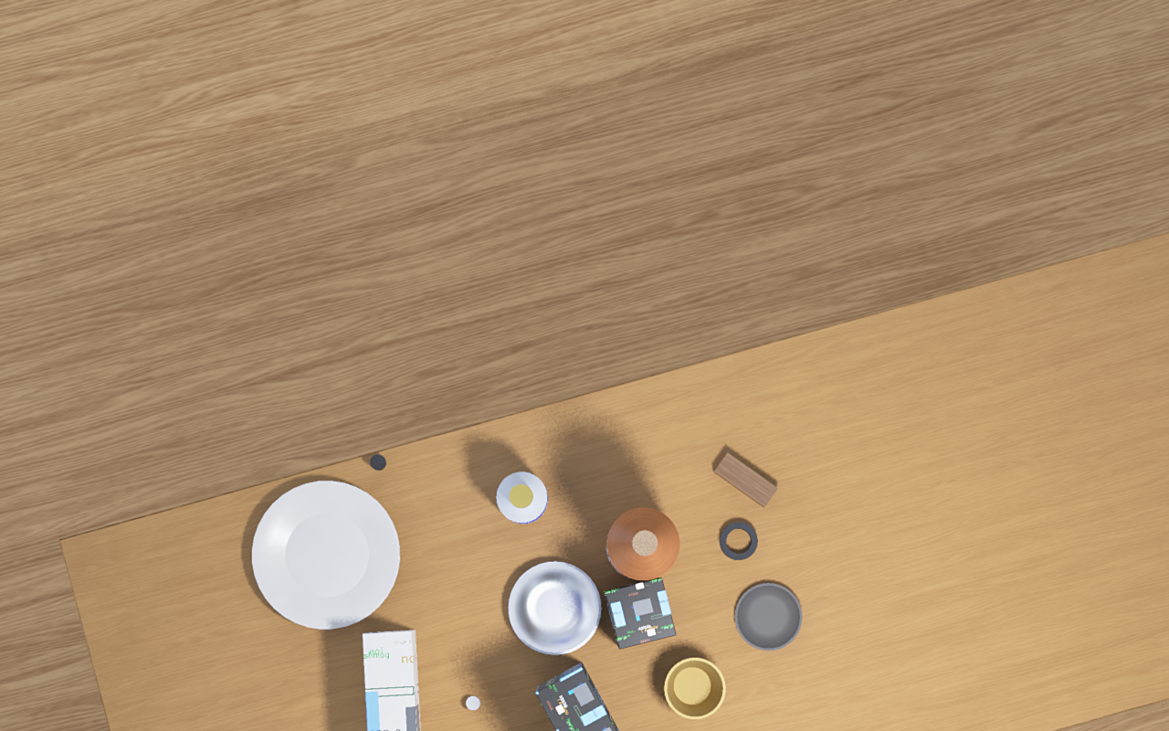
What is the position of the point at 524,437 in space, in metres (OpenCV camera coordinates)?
(-0.077, 0.092, 3.863)

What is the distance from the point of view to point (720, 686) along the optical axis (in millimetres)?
3765

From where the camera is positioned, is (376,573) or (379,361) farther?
(379,361)

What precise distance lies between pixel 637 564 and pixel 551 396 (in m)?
1.249

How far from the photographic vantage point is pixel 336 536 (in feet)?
12.629

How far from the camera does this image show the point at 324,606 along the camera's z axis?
151.10 inches

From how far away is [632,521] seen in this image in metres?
3.597

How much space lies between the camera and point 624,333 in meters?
4.821

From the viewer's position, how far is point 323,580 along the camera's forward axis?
12.616 ft

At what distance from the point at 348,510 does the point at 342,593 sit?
0.107 meters

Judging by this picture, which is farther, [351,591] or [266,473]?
[266,473]

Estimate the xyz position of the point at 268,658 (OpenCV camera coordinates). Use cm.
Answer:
(-40.5, 37.5, 384.2)

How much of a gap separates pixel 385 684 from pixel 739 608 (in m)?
0.463

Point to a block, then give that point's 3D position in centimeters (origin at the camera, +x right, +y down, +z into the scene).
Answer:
[745, 480], at (20.6, 14.7, 383.3)

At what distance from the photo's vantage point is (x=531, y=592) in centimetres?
384.3

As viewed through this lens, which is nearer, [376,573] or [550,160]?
[376,573]

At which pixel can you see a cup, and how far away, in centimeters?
(695, 688), 383.6 centimeters

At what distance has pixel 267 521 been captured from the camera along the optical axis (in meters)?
3.836

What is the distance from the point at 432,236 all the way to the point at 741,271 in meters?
0.501
